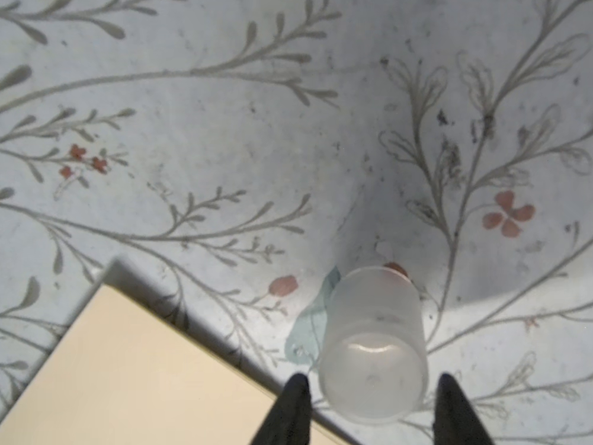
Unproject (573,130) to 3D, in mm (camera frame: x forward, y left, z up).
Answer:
(82, -65, 20)

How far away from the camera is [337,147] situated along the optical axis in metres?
0.096

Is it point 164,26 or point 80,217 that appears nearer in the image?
point 164,26

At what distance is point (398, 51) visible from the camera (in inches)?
3.30

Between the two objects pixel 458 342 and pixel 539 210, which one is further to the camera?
pixel 458 342

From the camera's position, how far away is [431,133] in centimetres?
9.0

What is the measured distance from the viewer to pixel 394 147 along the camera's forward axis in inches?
3.66

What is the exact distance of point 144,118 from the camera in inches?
4.07

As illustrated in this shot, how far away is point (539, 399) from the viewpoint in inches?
4.50

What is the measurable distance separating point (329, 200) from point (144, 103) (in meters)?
0.049

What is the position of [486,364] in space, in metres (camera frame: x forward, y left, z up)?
(0.113, -0.055, -0.038)

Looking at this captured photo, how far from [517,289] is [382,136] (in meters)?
0.054

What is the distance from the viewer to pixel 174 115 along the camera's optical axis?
101 millimetres

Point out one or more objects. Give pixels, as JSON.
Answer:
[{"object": "translucent cap", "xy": [373, 351]}]

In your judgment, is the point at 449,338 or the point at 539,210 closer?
the point at 539,210

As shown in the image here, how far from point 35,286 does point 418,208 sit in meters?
0.108

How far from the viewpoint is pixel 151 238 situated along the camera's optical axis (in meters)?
0.117

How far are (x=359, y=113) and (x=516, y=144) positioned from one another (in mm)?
39
